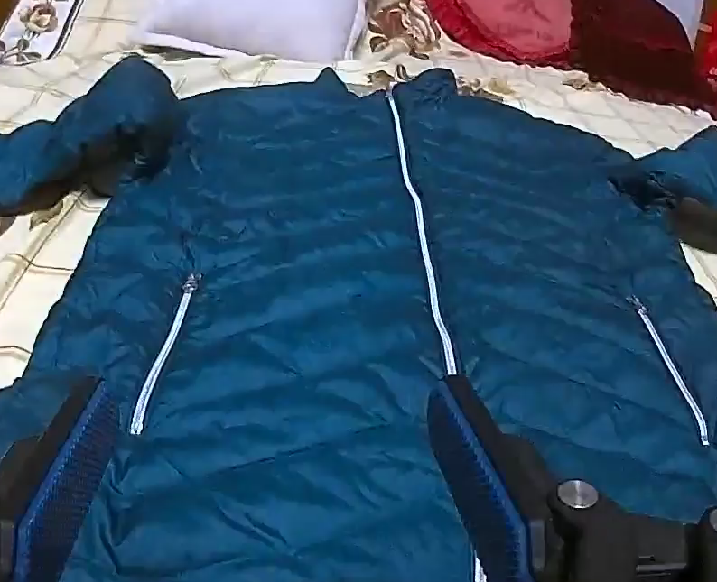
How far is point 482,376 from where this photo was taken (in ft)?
1.11

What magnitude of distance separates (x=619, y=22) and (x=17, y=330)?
1443 mm

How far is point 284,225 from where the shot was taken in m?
0.45

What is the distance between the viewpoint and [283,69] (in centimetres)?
83.2

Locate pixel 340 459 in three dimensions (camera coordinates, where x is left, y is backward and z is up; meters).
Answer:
(0.007, -0.276, -0.086)

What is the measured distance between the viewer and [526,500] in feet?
0.27

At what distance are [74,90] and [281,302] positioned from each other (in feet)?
1.83

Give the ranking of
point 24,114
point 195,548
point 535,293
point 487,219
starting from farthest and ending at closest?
point 24,114, point 487,219, point 535,293, point 195,548

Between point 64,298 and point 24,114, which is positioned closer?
point 64,298

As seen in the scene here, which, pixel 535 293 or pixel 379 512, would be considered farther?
pixel 535 293

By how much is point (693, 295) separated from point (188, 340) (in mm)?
413

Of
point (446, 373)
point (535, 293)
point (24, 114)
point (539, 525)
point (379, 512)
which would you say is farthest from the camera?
point (24, 114)

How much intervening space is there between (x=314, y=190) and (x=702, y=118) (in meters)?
0.95

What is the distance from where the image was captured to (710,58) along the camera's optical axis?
4.194 ft

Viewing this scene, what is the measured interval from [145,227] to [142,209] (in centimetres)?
3.1

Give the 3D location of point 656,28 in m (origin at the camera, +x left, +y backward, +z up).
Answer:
(-0.830, -1.221, 0.667)

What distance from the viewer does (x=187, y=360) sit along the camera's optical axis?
32.2 centimetres

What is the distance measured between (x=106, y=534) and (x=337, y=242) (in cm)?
28.0

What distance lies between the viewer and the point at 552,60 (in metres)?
1.16

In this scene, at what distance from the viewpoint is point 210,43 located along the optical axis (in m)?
0.88

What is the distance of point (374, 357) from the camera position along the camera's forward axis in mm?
340

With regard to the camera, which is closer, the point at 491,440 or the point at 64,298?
the point at 491,440

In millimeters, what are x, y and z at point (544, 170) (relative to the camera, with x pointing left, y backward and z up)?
(-209, -585, 129)
